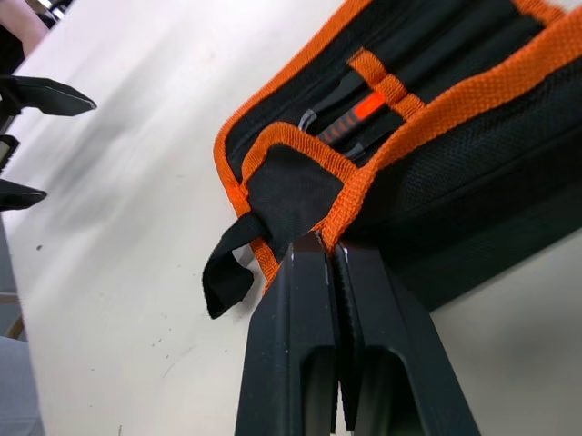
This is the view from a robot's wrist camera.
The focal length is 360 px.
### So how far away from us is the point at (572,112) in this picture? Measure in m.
0.092 metres

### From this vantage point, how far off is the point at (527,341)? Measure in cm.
10.4 centimetres

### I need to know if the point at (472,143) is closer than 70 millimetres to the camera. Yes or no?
no

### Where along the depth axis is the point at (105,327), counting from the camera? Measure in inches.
8.4 inches

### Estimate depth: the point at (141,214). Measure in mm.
240 millimetres

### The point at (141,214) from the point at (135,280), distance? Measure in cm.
4.7 centimetres

